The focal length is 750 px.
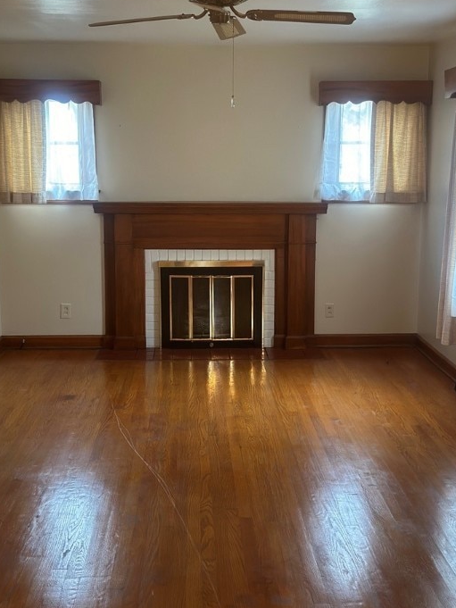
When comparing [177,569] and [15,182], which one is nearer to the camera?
[177,569]

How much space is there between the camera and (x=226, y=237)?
5.95 meters

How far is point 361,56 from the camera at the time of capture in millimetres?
5832

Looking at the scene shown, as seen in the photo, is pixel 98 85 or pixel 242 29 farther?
pixel 98 85

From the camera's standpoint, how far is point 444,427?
4346 millimetres

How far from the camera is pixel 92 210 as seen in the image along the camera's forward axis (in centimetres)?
592

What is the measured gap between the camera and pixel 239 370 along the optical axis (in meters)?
5.51

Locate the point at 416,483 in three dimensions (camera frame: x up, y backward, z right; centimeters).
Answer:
(-86, -360, 90)

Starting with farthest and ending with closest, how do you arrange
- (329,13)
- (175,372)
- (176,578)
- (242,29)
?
1. (175,372)
2. (242,29)
3. (329,13)
4. (176,578)

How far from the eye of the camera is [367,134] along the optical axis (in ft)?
19.3

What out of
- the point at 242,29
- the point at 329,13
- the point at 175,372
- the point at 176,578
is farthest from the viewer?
the point at 175,372

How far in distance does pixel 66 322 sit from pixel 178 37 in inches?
94.3

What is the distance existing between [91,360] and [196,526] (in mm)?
2803

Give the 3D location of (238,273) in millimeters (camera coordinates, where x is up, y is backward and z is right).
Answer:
(244, -5996, 86)

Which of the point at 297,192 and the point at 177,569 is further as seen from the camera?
the point at 297,192

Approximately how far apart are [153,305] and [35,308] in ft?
3.18

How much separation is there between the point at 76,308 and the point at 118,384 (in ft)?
3.81

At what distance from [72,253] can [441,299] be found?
2.87 meters

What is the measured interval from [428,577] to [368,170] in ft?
12.4

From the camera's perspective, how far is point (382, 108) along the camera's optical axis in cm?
580

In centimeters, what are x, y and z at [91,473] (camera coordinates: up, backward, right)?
(-84, -370, -68)

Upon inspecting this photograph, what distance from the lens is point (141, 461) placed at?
384cm

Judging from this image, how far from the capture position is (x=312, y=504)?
337cm
